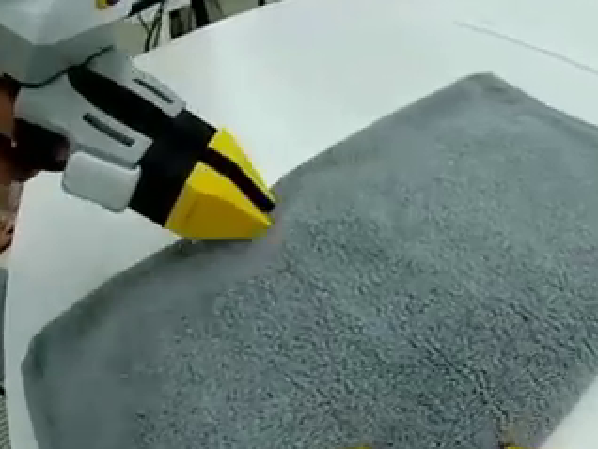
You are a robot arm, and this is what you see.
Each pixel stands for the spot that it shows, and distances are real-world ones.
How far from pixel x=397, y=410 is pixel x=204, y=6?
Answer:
1053 millimetres
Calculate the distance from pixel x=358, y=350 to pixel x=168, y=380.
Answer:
82 millimetres
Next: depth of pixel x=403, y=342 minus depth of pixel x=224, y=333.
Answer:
-26 millimetres
